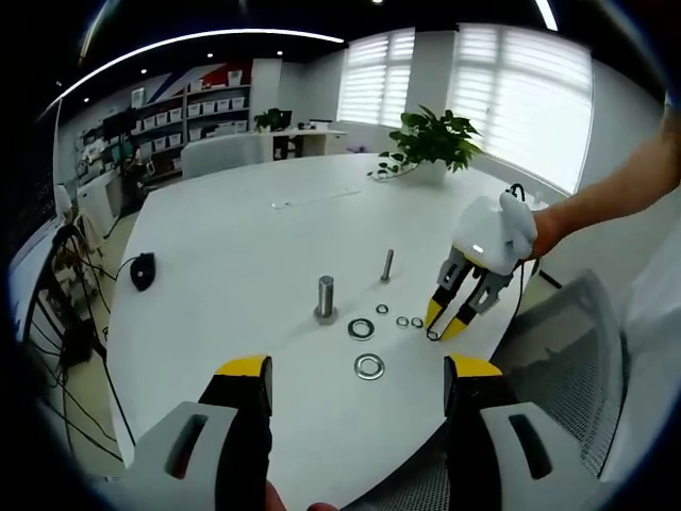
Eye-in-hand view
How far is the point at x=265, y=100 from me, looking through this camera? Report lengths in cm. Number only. 300.1
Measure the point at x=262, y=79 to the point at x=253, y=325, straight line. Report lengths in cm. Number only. 428.4
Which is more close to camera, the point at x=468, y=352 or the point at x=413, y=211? point at x=468, y=352
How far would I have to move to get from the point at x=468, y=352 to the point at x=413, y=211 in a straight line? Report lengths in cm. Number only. 46.1
